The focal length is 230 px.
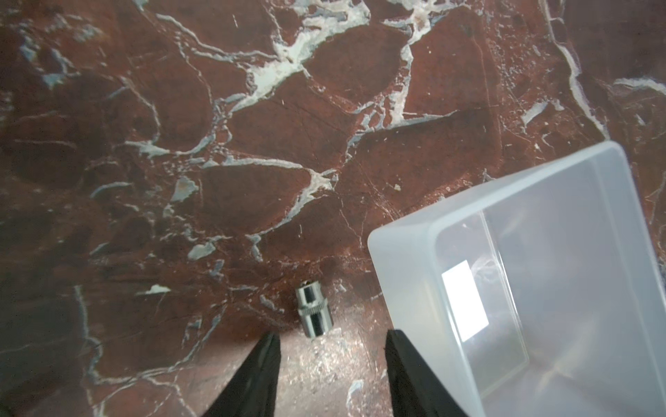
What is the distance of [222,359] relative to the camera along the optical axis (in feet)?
0.403

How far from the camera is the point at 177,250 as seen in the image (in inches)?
4.76

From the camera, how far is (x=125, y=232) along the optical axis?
11.6 cm

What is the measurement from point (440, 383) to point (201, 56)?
0.174 metres

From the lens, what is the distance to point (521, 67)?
0.189 meters

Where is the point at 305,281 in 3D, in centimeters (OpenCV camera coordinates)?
(-1.5, 4.0, 13.6)

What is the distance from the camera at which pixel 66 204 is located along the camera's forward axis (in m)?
0.111

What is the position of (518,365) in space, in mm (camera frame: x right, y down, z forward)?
(135, 107, 168)

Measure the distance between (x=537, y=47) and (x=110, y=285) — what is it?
0.333 meters

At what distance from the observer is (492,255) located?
0.168m

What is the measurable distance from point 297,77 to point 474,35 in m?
0.144

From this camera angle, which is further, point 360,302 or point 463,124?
point 463,124

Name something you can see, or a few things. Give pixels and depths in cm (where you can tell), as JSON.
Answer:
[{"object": "small silver socket", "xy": [312, 310], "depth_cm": 13.0}, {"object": "translucent storage box", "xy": [505, 202]}]

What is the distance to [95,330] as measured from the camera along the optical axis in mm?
110

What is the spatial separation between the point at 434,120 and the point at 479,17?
0.092 metres

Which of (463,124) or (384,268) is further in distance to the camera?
(463,124)

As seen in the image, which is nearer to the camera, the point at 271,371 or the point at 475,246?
the point at 271,371

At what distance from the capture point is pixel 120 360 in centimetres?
11.2
